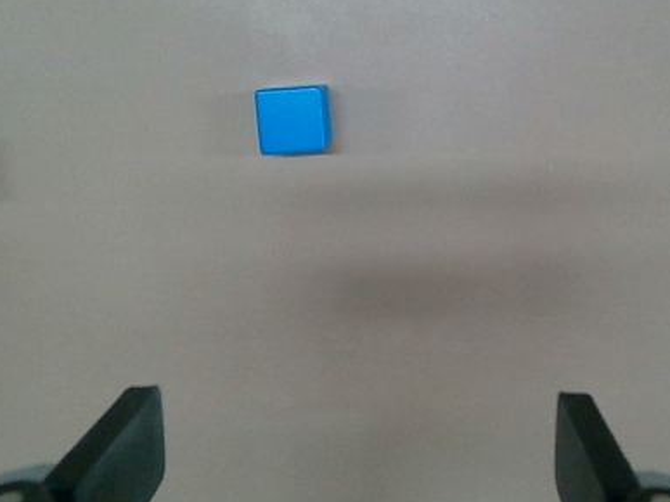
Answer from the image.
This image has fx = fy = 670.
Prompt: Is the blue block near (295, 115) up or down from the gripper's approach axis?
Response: Move up.

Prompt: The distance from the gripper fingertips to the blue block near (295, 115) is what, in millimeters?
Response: Close to 362mm.

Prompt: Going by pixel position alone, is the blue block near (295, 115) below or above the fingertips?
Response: In the 2D image, the blue block near (295, 115) is above the fingertips.

